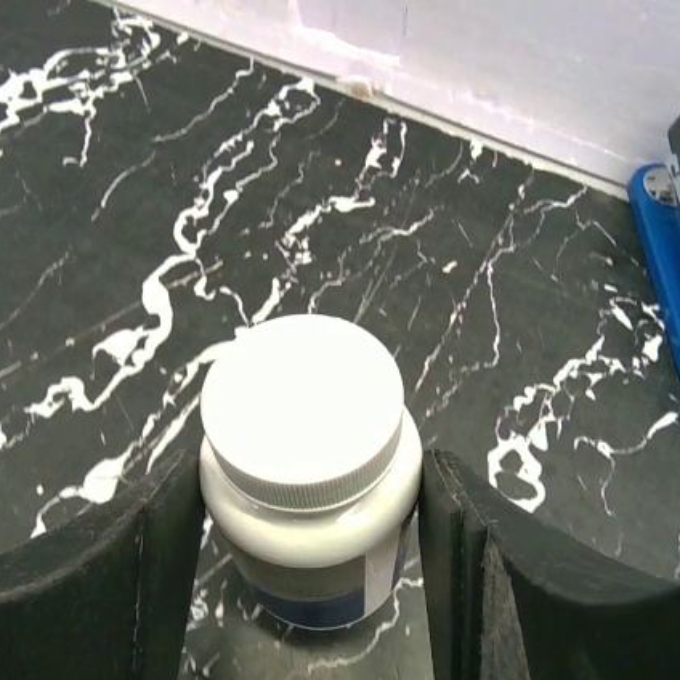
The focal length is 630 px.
how far away is the bottle @ (310, 464) from the white round cap @ (303, 396)
(in mm) Digits only.
=> 14
How wide should I open the fingers to get around the white round cap @ (303, 396) in mm? Digits only.
=> 38
Estimate the bottle @ (310, 464)'s real width, not how big it looks in the image. (in mm) Digits only.
=> 47
Find the depth of the white round cap @ (303, 396). (in mm) Digits only.
=> 119
